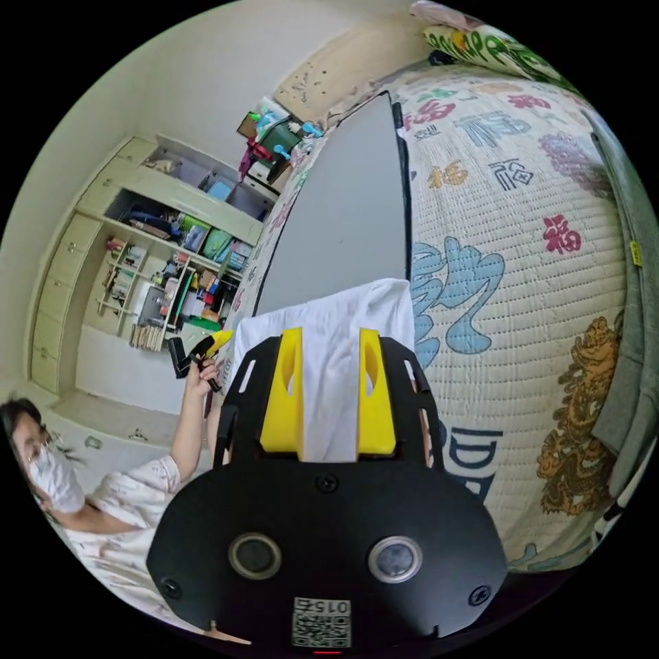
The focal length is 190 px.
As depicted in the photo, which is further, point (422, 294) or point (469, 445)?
point (422, 294)

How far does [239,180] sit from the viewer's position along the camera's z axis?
259.7 cm

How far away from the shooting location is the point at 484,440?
174 millimetres

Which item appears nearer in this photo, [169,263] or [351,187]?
[351,187]

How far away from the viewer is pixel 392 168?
16.93 inches

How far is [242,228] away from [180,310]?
6.764 feet

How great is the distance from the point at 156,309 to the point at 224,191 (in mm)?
2778

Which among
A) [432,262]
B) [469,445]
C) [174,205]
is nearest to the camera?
[469,445]

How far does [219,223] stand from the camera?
3.08 meters

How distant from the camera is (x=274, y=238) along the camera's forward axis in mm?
1113

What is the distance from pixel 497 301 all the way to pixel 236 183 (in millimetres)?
4815

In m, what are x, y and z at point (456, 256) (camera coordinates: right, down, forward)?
(0.225, -0.135, 0.269)

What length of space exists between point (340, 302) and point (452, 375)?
246mm

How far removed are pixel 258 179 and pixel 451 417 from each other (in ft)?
12.39

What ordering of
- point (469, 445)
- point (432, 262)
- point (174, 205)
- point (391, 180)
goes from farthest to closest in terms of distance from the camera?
1. point (174, 205)
2. point (391, 180)
3. point (432, 262)
4. point (469, 445)

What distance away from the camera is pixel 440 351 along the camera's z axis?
258 mm

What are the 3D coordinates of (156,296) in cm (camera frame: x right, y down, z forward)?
(-332.9, -78.2, 294.0)

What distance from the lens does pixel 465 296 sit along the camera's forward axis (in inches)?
9.73

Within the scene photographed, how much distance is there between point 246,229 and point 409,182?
13.216ft

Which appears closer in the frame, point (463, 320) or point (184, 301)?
point (463, 320)

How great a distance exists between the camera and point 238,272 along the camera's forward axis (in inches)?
138.31

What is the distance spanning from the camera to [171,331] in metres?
3.00

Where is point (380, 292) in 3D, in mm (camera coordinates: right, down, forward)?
(97, -74, 321)
